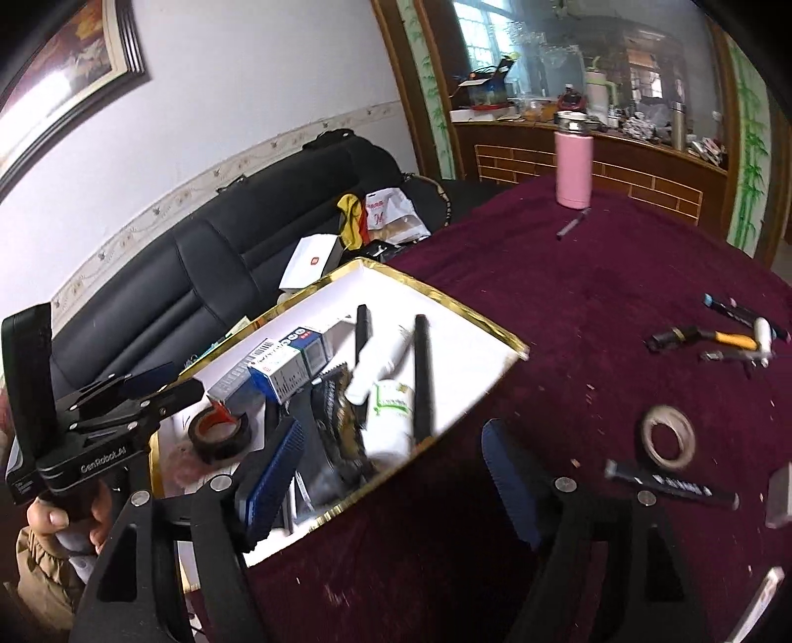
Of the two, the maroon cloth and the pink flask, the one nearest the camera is the maroon cloth.
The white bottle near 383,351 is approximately 3.1cm in width.
